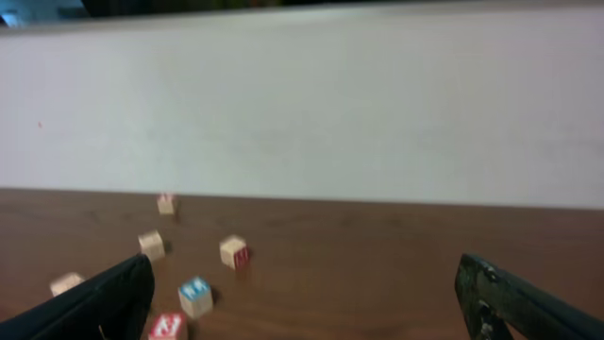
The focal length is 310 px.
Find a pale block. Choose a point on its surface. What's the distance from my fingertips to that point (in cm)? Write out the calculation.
Where the fingertips would meet: pixel (298, 281), depth: about 9.5 cm
Pale block: pixel (195, 300), depth: about 36.9 cm
Ahead = object depth - fingertip depth = 36.9 - 9.5 = 27.4 cm
Right of the fingertips: about -12.5 cm
Down from the fingertips: about 12.5 cm
Straight-line distance = sqrt(ahead^2 + right^2 + down^2) = sqrt(27.4^2 + (-12.5)^2 + 12.5^2) = 32.6 cm
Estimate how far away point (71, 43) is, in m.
0.605
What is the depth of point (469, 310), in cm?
8.8
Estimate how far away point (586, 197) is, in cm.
57.3
